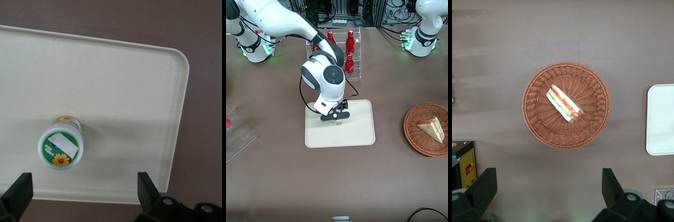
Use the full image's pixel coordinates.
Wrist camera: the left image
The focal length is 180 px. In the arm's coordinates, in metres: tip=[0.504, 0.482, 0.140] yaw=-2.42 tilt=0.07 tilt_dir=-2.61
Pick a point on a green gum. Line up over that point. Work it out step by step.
Green gum: at (61, 146)
Spot straight below the gripper: (85, 131)
Offset right in the picture ≈ -0.029 m
Offset up in the picture ≈ 0.004 m
Picture right, in the arm's axes = (cos(yaw), sin(yaw)) = (cos(-2.42), sin(-2.42)) = (-0.751, -0.661)
Picture up, in the arm's axes = (-sin(yaw), cos(yaw)) = (0.661, -0.751)
Move = offset right × picture right + offset up × picture up = -0.029 × (-0.751, -0.661) + 0.004 × (0.661, -0.751) = (0.024, 0.016) m
New position = tip + move = (0.504, 0.482) + (0.024, 0.016) = (0.528, 0.498) m
Distance to move = √(0.024² + 0.016²) = 0.029 m
Already lined up (within 0.02 m)? 0.029 ≥ 0.02, so no
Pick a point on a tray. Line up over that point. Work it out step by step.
Tray: at (141, 93)
Spot straight below the gripper: (85, 131)
Offset right in the picture ≈ 0.094 m
Offset up in the picture ≈ 0.061 m
Picture right, in the arm's axes = (cos(yaw), sin(yaw)) = (cos(-2.42), sin(-2.42)) = (-0.751, -0.661)
Picture up, in the arm's axes = (-sin(yaw), cos(yaw)) = (0.661, -0.751)
Move = offset right × picture right + offset up × picture up = 0.094 × (-0.751, -0.661) + 0.061 × (0.661, -0.751) = (-0.030, -0.108) m
New position = tip + move = (0.504, 0.482) + (-0.030, -0.108) = (0.474, 0.374) m
Distance to move = √((-0.030)² + (-0.108)²) = 0.112 m
Already lined up (within 0.02 m)? 0.112 ≥ 0.02, so no
